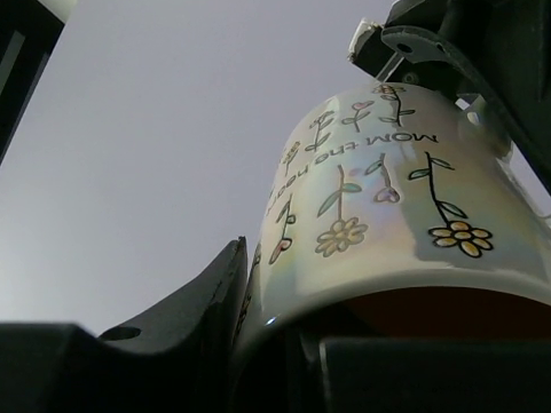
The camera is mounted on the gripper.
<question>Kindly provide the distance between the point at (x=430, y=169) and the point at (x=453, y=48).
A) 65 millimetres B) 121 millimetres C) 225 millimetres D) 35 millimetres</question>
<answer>A</answer>
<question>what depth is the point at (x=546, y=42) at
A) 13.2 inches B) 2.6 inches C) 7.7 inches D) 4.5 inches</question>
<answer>D</answer>
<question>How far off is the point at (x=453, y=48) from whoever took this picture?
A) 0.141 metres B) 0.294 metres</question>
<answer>A</answer>
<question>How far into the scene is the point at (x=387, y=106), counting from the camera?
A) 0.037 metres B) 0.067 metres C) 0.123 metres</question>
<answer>C</answer>
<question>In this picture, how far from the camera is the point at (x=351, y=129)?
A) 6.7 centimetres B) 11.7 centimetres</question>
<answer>B</answer>
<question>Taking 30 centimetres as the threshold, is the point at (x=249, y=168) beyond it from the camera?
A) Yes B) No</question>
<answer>A</answer>
